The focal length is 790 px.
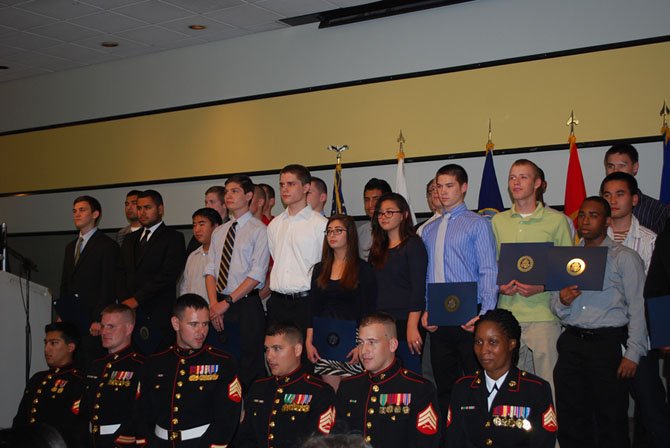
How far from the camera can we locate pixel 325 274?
4.74 meters

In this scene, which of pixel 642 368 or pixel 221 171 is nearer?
pixel 642 368

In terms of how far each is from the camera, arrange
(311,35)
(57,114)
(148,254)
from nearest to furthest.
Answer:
(148,254) → (311,35) → (57,114)

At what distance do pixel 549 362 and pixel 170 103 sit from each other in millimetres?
5337

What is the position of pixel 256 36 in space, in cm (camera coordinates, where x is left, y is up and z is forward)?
(78, 186, 785)

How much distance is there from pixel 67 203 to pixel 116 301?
3280 mm

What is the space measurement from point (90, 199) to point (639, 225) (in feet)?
13.7

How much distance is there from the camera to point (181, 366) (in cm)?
438

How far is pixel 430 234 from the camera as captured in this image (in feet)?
15.8

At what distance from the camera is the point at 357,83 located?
284 inches

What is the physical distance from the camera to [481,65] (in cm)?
654

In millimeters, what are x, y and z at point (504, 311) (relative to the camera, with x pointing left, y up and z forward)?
(-840, -434, 3918)

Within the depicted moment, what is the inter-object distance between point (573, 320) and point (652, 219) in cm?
102

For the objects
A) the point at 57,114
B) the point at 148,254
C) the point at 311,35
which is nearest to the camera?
the point at 148,254

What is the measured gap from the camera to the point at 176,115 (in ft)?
27.4

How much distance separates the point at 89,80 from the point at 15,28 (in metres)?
1.47

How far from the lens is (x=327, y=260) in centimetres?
479

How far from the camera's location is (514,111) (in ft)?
20.9

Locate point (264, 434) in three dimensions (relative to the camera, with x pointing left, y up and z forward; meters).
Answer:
(0.37, -1.09, 4.09)

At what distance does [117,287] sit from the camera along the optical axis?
6.14 m

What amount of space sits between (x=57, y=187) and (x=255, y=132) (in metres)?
2.86

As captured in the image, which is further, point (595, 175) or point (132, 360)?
point (595, 175)
